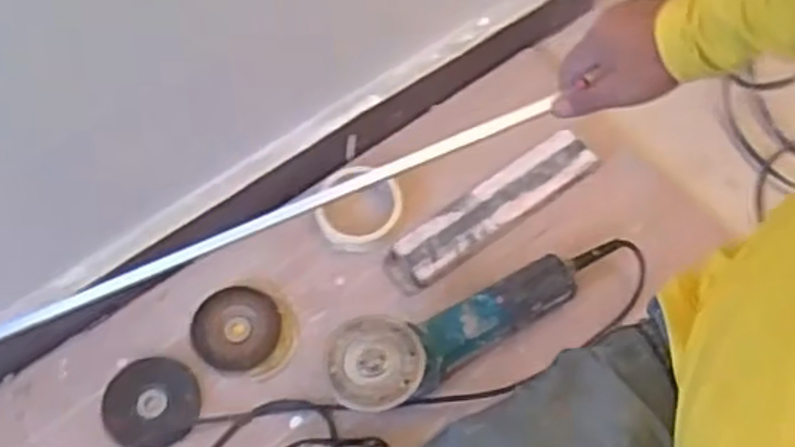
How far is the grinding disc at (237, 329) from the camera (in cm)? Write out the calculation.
Opposite edges: (188, 329), (285, 329)
Real size ≈ 10.4 cm
Size in the image = 285 - 188 = 97 px
Focal length ≈ 870 px
Distance = focal length * real size / size in the image = 870 * 10.4 / 97 = 93.3 cm
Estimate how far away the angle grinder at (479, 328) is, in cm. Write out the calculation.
Opposite edges: (327, 366), (639, 261)
Real size ≈ 33.4 cm
Size in the image = sqrt((639 - 327)^2 + (366 - 261)^2) = 329 px
Distance = focal length * real size / size in the image = 870 * 33.4 / 329 = 88.3 cm
